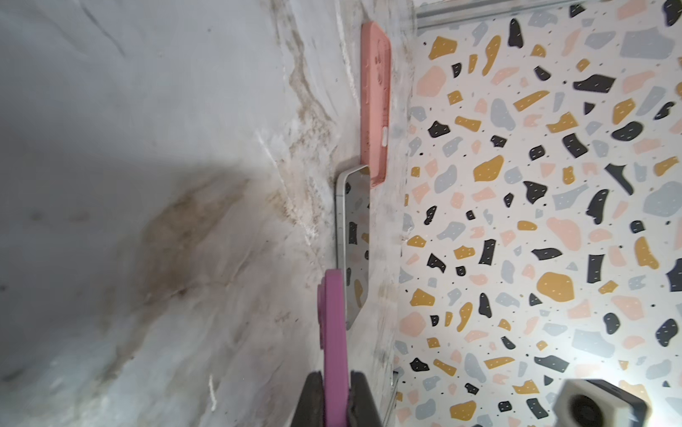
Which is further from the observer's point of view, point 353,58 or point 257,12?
point 353,58

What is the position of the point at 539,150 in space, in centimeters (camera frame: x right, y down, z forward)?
(38.0, -11.0, 55.2)

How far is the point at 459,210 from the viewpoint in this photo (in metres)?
0.602

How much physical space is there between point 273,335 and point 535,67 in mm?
639

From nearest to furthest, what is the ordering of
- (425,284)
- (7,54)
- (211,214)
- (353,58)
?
(7,54)
(211,214)
(353,58)
(425,284)

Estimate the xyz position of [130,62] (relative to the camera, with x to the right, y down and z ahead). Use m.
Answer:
(-0.065, -0.044, 0.091)

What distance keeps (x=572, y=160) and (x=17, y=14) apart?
0.690 meters

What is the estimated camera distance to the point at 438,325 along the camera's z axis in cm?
62.7

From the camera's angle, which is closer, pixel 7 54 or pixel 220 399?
pixel 7 54

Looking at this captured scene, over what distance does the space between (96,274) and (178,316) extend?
0.034 m

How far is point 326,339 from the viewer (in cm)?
9.5

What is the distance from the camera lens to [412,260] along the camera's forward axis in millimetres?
637

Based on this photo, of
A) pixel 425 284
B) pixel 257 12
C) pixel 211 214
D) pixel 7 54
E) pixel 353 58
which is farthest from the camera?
pixel 425 284

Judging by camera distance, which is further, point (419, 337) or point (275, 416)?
point (419, 337)

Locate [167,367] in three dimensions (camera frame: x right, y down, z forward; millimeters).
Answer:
(-66, 55, 105)

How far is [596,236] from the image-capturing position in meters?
0.531

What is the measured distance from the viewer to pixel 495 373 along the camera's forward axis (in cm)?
59.6

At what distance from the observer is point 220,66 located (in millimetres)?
123

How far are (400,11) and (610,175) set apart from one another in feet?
1.515

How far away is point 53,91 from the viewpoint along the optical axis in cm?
7.4

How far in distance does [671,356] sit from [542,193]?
0.351m

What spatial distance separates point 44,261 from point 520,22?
2.348ft

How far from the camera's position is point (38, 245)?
7.1 centimetres
